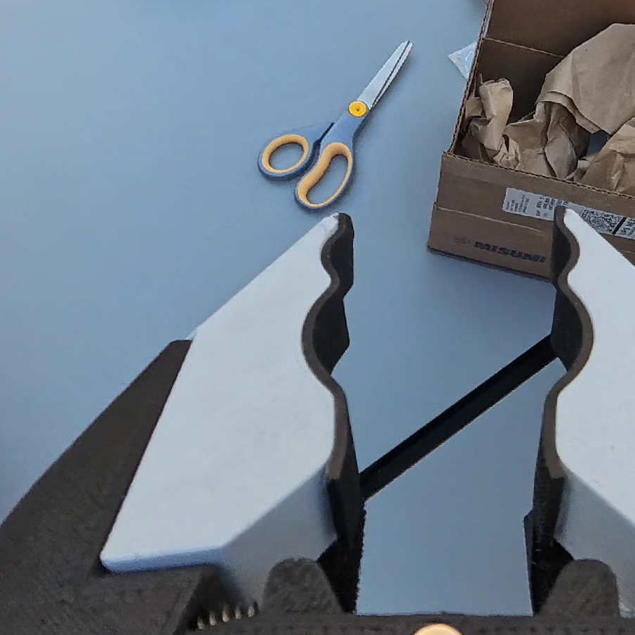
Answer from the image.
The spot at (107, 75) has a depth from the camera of 57.7 centimetres.
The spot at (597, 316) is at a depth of 8.8 centimetres.
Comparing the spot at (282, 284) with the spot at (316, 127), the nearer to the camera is the spot at (282, 284).
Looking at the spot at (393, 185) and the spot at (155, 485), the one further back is the spot at (393, 185).
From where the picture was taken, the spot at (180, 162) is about 54.8 centimetres away.
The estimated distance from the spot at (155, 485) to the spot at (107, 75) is 58.4 centimetres.
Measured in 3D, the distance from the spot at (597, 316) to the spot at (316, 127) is 47.9 centimetres.
